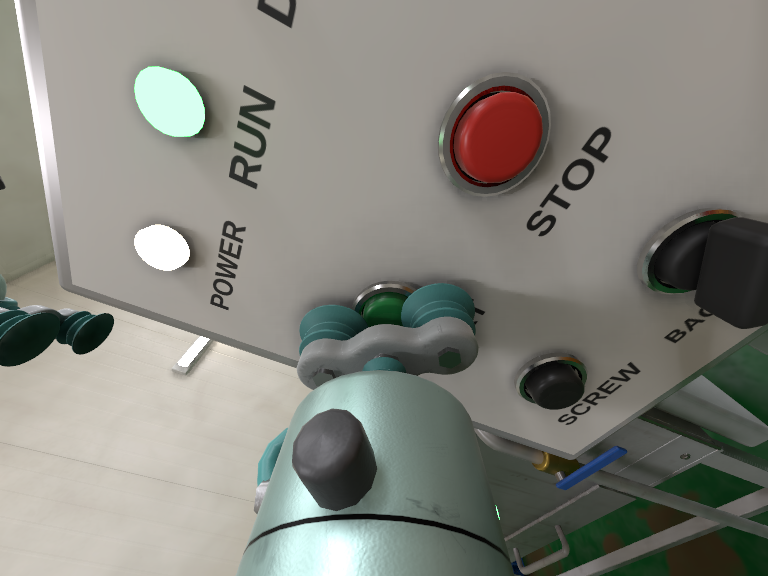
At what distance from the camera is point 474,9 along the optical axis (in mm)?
77

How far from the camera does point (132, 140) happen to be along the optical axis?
0.316 feet

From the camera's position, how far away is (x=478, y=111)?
79mm

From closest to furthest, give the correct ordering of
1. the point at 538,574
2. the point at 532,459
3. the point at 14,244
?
the point at 532,459 → the point at 538,574 → the point at 14,244

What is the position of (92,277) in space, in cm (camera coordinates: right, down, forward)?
(-13.4, -0.5, 12.4)

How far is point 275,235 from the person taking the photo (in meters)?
0.11

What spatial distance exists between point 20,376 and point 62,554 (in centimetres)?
120.7

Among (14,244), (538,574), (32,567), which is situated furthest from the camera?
(14,244)

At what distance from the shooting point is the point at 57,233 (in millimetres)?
115

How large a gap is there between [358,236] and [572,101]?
0.277 feet

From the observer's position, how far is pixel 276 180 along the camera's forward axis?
0.333 feet

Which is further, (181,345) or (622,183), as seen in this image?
(181,345)

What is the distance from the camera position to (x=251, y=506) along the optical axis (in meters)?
1.87

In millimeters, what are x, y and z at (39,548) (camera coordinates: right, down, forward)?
(-1793, 1356, 1414)

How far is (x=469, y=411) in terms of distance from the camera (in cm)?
16.3

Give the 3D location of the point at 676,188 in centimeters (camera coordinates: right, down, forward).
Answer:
(10.7, -3.6, 9.9)

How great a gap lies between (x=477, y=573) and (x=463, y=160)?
95 millimetres

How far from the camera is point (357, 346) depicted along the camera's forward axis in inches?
3.92

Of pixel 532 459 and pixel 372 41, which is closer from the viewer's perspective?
pixel 372 41

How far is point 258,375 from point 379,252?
283.6cm

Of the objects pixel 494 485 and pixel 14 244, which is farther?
pixel 14 244

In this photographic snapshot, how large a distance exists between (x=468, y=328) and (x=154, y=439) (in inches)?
105.04

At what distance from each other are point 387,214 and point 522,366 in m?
0.11
